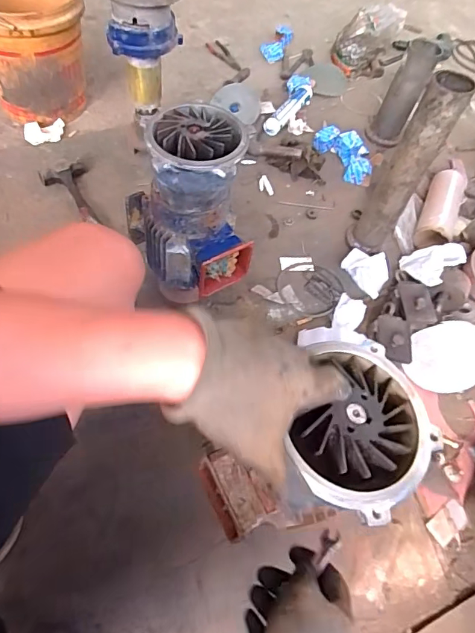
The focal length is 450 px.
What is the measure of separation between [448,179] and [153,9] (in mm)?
895

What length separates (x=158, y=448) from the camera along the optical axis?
83.8 cm

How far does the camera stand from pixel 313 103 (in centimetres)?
147.7

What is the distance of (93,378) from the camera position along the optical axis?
0.31 m

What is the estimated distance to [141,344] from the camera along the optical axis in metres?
0.31

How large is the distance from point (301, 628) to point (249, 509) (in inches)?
7.32

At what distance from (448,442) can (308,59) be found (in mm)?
1403

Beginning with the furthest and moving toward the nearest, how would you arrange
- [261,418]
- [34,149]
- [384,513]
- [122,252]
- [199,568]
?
[34,149]
[199,568]
[122,252]
[384,513]
[261,418]

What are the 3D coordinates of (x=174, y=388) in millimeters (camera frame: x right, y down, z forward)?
(-43, 47, 309)

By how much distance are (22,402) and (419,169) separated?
876mm

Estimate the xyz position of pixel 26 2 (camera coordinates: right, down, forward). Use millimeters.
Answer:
(-624, -926, 1191)

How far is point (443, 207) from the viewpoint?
116.7 cm

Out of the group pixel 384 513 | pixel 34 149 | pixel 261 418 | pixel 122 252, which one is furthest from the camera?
pixel 34 149

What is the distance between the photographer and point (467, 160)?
1.46 m

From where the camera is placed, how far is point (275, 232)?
46.47 inches

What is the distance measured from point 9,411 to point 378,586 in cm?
72.9

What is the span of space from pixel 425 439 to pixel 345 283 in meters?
0.66

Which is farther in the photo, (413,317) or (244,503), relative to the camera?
(413,317)

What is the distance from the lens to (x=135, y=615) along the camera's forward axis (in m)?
0.75

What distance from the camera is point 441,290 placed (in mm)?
1056

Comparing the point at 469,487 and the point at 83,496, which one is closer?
the point at 83,496

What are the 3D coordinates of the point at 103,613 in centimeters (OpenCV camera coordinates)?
(-21.1, 45.4, 74.2)

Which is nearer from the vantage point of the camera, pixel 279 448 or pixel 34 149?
pixel 279 448
